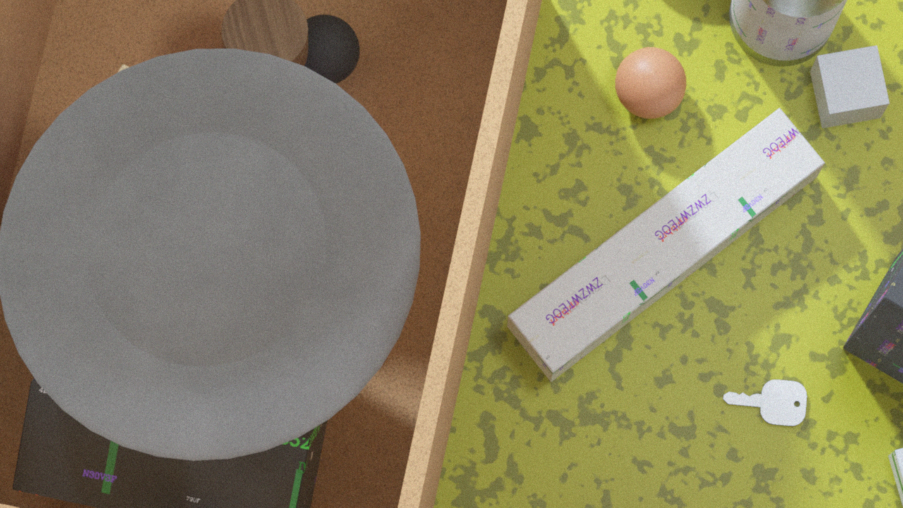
- the plate at (x=209, y=254) depth value: 5ft
- distance the surface at (x=303, y=135) to the box at (x=664, y=245): 1ft
- the box at (x=664, y=245) distance from lens: 5ft
